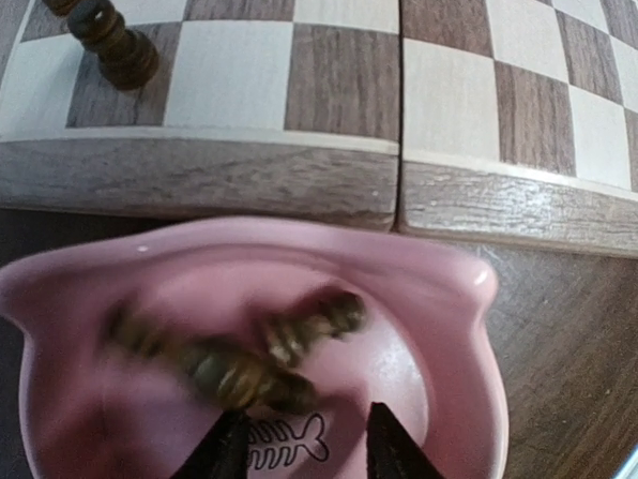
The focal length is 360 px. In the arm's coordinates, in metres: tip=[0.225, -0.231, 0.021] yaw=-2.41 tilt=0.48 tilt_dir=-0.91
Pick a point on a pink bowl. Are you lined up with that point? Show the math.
Pink bowl: at (99, 417)
Going straight down, the gripper lands at: (308, 414)
Offset right in the image: about -0.066 m
Offset up in the image: about -0.004 m
Image right, in the arm's axes = (cos(yaw), sin(yaw)) = (cos(-2.41), sin(-2.41)) = (-0.744, -0.668)
Image up, in the arm's axes = (-sin(yaw), cos(yaw)) = (0.668, -0.744)
Move = offset right * image right + offset up * image up = -0.066 * (-0.744, -0.668) + (-0.004) * (0.668, -0.744) = (0.046, 0.047) m
Goal = tip + move = (0.225, -0.231) + (0.046, 0.047) = (0.271, -0.184) m
Distance to move = sqrt(0.046^2 + 0.047^2) = 0.066 m
Lined up (within 0.02 m)? 0.066 >= 0.02, so no
